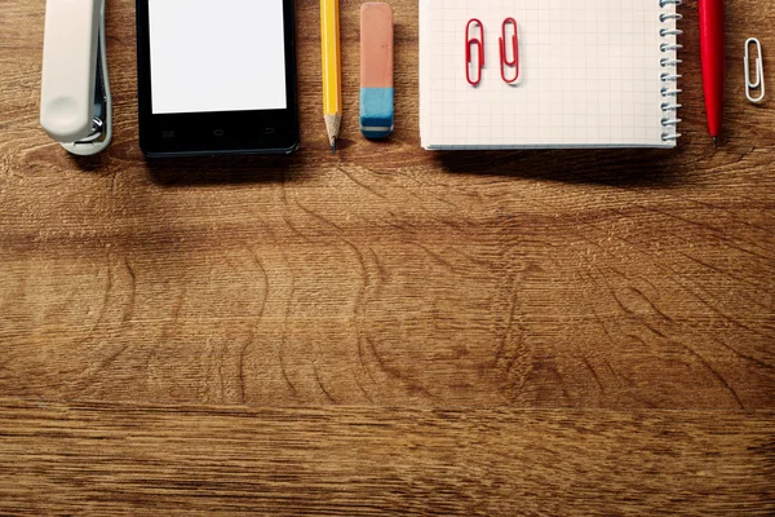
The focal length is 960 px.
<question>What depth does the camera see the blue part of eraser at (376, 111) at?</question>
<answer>40.7 centimeters.</answer>
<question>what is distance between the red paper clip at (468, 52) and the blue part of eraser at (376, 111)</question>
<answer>4.6 centimeters.</answer>
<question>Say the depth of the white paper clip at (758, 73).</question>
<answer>41.2 centimeters.</answer>
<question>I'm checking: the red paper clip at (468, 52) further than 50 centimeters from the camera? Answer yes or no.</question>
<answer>No.</answer>
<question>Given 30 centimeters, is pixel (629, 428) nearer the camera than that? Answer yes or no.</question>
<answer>No.</answer>
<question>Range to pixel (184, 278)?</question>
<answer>41.5 centimeters.</answer>
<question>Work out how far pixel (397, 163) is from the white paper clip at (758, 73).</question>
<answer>15.9 centimeters.</answer>
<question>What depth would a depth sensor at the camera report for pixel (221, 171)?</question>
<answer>41.4 centimeters.</answer>
